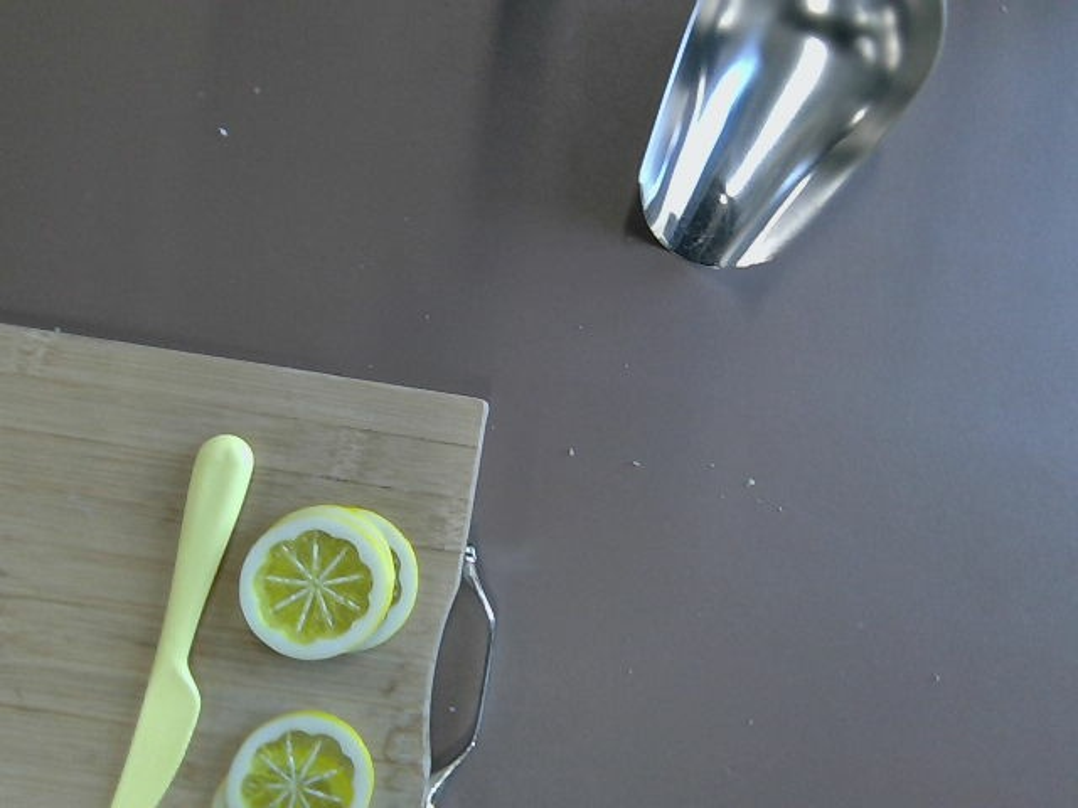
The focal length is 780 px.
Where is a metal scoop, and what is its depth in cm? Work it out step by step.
Position in the image: (787, 88)
Edge pixels: (669, 79), (871, 148)
Span in the image = √((871 - 669)² + (148 - 79)²) = 213 px
Real span ≈ 8.9 cm
Depth = focal length · real span / span in the image = 780 · 8.9 / 213 = 32.6 cm
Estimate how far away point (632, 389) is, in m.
0.343
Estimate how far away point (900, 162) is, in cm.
34.9
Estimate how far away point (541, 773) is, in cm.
33.9
